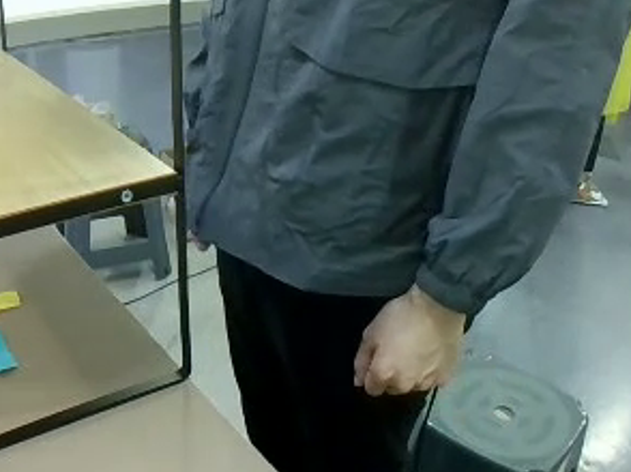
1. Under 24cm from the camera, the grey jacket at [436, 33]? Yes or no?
no
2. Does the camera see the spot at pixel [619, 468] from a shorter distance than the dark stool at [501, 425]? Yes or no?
no
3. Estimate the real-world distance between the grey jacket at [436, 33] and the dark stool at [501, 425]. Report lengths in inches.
~32.0in
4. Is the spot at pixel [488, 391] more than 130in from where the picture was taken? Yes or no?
no
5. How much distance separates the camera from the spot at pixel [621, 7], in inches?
~20.2in
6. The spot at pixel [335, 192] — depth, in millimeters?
~656mm
